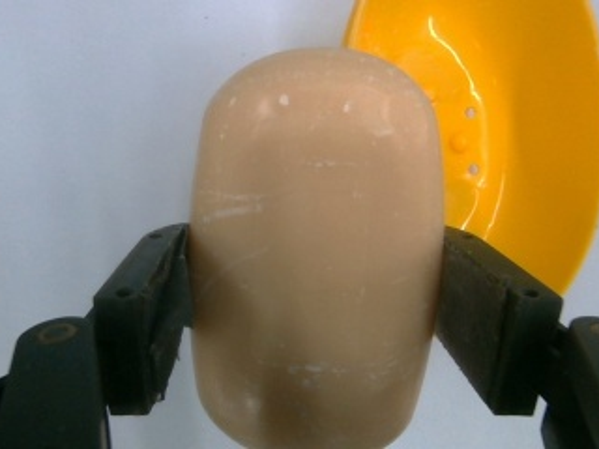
What depth would a depth sensor at the camera report for the tan loaf seen at (317, 253), in mm? Roughly is fine.
~76 mm.
What depth would a depth sensor at the camera report for the bowl seen at (517, 120), in mm? Roughly is fine.
~142 mm.
What depth would a depth sensor at the camera report for the surface at (506, 294), in mm? Roughly is fine.
~70 mm.
What depth would a depth sensor at the camera report for the surface at (191, 120), in mm? Roughly is fine.
~169 mm.
What depth would a depth sensor at the camera report for the surface at (592, 247), in mm? Roughly is fine.
~191 mm.
What depth would a depth sensor at the camera report for the surface at (422, 75), in mm? Roughly is fine.
~151 mm.
The surface at (384, 131) is how far from the camera, in mm? Roughly is fine.
~74 mm.
Of the surface at (307, 403) and the surface at (592, 262), which sits deeper in the scene?
The surface at (592, 262).
